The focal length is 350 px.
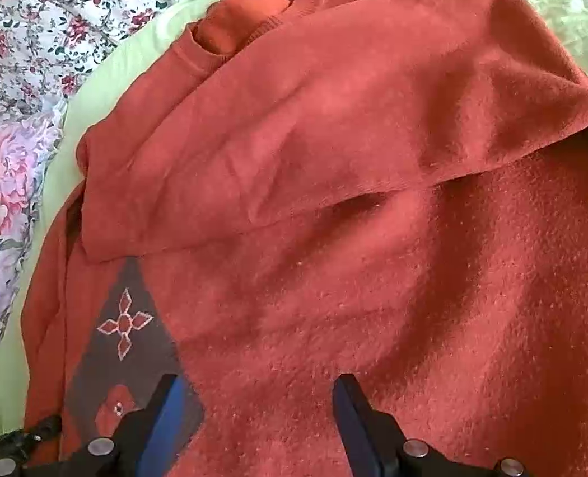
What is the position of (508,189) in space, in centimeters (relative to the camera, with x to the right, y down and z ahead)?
(11.0, -2.9, 15.2)

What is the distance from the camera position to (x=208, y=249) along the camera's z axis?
0.745 ft

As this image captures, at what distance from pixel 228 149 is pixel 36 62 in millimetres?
417

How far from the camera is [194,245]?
235mm

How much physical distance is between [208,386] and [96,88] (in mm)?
439

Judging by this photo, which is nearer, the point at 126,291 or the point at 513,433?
the point at 513,433

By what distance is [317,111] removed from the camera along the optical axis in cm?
21.5

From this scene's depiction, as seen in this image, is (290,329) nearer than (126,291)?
Yes

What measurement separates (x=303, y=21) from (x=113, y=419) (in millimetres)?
348

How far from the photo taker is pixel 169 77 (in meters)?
0.322

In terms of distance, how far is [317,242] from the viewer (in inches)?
7.46

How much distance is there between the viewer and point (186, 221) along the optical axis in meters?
0.248

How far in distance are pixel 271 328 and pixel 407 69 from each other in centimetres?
18.2

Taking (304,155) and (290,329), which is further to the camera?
(304,155)

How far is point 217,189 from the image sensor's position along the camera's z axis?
242 mm

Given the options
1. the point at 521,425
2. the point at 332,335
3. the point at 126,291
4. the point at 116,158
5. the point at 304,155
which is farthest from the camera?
the point at 116,158

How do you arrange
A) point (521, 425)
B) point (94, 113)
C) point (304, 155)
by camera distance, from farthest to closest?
point (94, 113)
point (304, 155)
point (521, 425)

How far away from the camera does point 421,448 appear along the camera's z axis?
0.069 m

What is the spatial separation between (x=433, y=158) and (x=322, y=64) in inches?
4.19

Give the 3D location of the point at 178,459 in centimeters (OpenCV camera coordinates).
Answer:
(-7.2, 13.9, 17.6)

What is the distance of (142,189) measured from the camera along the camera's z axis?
289mm

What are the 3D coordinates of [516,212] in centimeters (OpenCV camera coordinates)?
(11.1, -1.7, 14.6)

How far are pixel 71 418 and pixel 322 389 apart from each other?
24.8 centimetres
